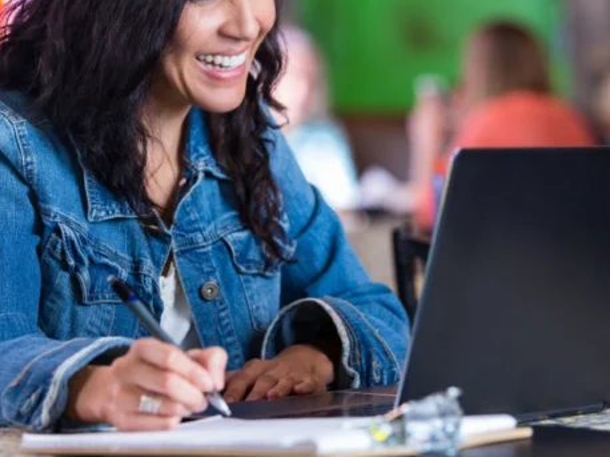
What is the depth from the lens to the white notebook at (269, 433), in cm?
188.9
